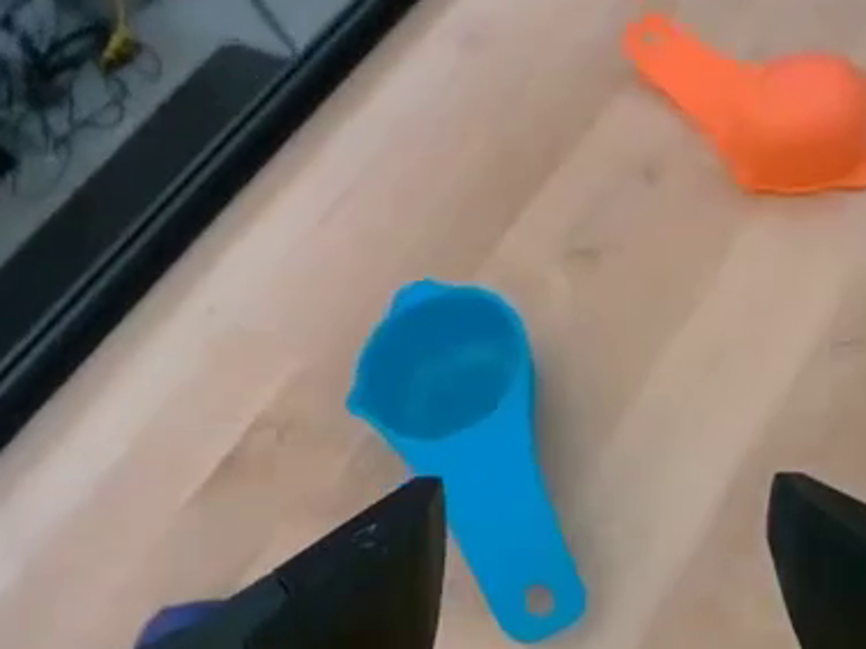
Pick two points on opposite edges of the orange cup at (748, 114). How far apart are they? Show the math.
Real size ≈ 5.0 cm
Edges: (733, 178), (762, 60)
Size in pixels = sqrt((762 - 733)^2 + (178 - 60)^2) = 122 px
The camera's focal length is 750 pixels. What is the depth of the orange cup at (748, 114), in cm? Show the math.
Depth = focal length * real size / size in pixels = 750 * 5.0 / 122 = 30.7 cm
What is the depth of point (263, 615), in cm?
6.5
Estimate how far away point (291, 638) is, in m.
0.062
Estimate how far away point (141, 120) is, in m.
2.095
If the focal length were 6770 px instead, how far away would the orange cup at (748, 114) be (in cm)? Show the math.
Depth = focal length * real size / size in pixels = 6770 * 5.0 / 122 = 277.5 cm
